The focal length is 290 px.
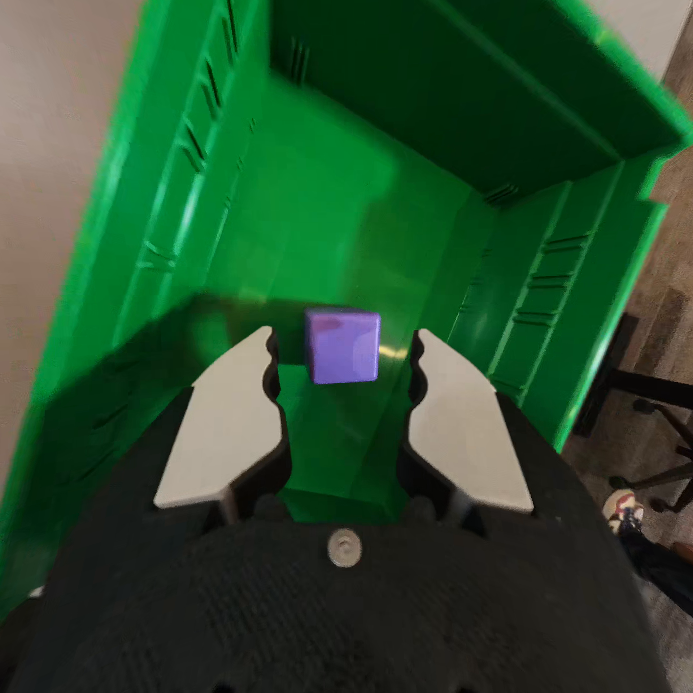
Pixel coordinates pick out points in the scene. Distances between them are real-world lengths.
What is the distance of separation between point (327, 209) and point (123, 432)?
17.5cm

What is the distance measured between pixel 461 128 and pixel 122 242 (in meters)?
0.188

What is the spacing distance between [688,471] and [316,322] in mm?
1947

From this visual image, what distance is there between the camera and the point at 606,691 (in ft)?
0.122

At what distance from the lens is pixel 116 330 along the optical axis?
4.25 inches

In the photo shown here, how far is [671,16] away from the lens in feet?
0.787

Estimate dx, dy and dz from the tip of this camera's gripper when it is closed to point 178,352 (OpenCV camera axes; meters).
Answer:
(-0.105, 0.010, 0.037)

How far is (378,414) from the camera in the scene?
234 mm

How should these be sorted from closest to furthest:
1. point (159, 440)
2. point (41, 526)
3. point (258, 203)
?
point (159, 440), point (41, 526), point (258, 203)

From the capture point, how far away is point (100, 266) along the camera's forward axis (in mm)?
87

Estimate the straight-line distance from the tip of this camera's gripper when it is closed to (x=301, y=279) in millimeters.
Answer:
72

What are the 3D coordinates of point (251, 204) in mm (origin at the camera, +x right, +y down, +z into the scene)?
(-60, -89, 182)

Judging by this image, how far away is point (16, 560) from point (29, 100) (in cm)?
21.0

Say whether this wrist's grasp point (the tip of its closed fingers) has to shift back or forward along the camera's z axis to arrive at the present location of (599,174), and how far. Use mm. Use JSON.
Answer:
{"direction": "forward", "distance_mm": 22}

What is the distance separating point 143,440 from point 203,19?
132 mm

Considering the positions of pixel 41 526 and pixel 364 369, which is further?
pixel 364 369

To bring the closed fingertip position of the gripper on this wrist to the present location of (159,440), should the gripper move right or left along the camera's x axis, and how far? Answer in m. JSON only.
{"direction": "left", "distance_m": 0.047}

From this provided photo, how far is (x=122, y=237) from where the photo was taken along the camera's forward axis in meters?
0.093

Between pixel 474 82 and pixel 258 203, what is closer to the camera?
pixel 474 82

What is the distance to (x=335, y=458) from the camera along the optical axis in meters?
0.230

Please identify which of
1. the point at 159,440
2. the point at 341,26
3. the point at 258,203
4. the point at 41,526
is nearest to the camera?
the point at 159,440

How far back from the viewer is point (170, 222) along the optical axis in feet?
0.390

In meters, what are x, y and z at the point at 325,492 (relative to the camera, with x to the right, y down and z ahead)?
(-0.017, 0.117, 0.233)

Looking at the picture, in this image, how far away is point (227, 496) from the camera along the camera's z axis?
0.062 meters

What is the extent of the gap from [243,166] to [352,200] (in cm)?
7.1

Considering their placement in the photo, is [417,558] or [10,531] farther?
[10,531]

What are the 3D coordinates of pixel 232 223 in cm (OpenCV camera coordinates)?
(-7.1, -7.6, 18.1)
